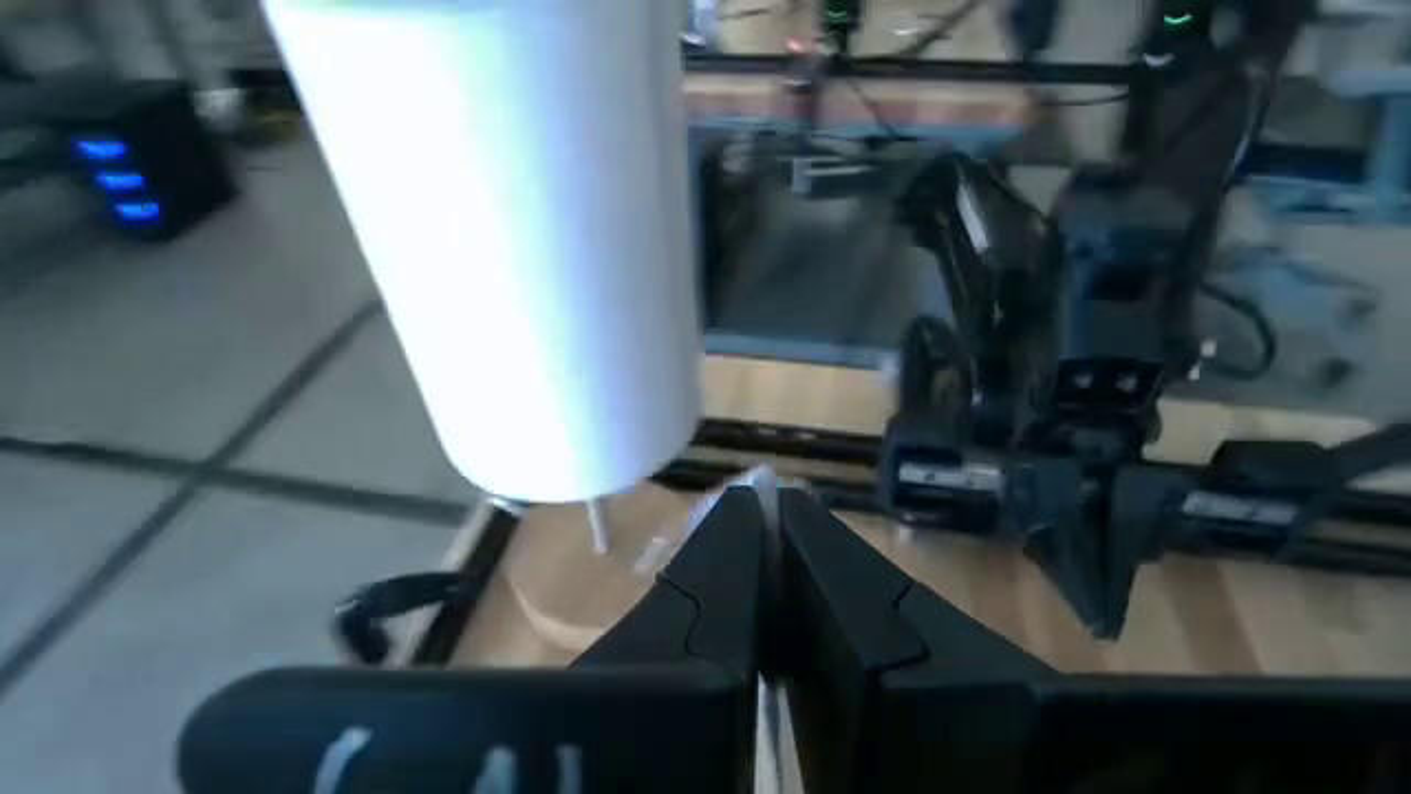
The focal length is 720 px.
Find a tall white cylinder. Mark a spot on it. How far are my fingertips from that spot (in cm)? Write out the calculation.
Where the fingertips would meet: at (777, 529), depth ≈ 11.0 cm
Tall white cylinder: at (497, 113), depth ≈ 25.4 cm
Ahead = object depth - fingertip depth = 25.4 - 11.0 = 14.4 cm
Right of the fingertips ≈ -8.7 cm
Down from the fingertips ≈ -12.3 cm
Total distance = √(ahead² + right² + down²) = √(14.4² + (-8.7)² + (-12.3)²) = 20.8 cm
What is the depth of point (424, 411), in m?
1.90
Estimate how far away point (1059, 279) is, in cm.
34.5
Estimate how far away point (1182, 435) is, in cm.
59.2
